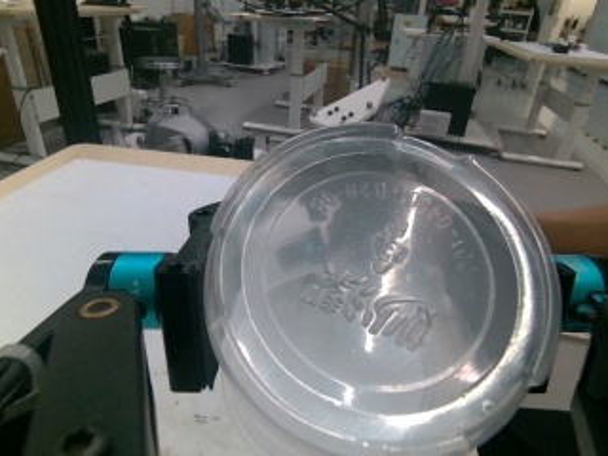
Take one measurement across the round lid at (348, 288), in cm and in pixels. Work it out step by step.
Real span ≈ 7.1 cm
Endpoints: (206, 288), (557, 288)
Apparent span = 557 - 206 = 351 px
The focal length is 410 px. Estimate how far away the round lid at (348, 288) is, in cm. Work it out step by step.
Depth = focal length · real span / apparent span = 410 · 7.1 / 351 = 8.3 cm
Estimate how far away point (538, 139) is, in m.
2.927
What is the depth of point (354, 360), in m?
0.083
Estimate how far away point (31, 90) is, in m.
1.859
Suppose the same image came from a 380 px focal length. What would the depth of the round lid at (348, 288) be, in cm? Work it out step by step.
Depth = focal length · real span / apparent span = 380 · 7.1 / 351 = 7.7 cm
